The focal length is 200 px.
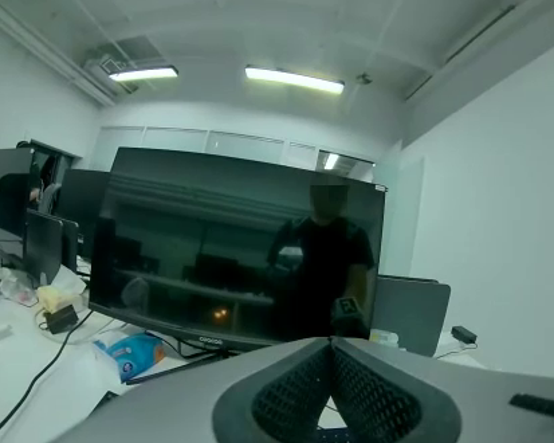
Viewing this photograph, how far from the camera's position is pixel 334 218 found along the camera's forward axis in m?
0.41

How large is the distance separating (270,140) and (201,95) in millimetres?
1614

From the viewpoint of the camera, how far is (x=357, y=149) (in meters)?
3.23

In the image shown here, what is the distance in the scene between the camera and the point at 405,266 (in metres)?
2.10

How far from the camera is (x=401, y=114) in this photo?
10.401ft

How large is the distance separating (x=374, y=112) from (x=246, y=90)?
2.35m

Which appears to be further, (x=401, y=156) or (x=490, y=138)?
(x=401, y=156)

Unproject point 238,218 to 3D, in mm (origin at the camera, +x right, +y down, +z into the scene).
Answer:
(-79, -7, 424)

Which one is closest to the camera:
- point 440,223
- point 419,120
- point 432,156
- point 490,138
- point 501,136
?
point 501,136

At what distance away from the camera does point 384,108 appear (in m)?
3.21

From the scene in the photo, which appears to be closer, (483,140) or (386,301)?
(386,301)

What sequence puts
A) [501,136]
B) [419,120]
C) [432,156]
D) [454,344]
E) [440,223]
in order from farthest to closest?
[419,120] > [432,156] > [440,223] > [501,136] > [454,344]

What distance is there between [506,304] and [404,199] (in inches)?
74.79

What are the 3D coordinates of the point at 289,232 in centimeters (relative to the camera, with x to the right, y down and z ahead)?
(2.4, 2.3, 41.2)

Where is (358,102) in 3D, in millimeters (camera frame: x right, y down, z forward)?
(1379, -2223, 3250)

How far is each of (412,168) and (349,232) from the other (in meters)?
2.71

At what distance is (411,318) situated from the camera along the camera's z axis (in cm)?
46.1

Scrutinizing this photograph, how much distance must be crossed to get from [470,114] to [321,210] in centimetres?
231.8

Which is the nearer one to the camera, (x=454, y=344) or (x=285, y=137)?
(x=454, y=344)

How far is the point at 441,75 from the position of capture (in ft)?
6.92

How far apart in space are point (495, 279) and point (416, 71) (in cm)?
339.3

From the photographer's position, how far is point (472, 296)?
1073 millimetres

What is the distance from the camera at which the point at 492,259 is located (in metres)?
0.95
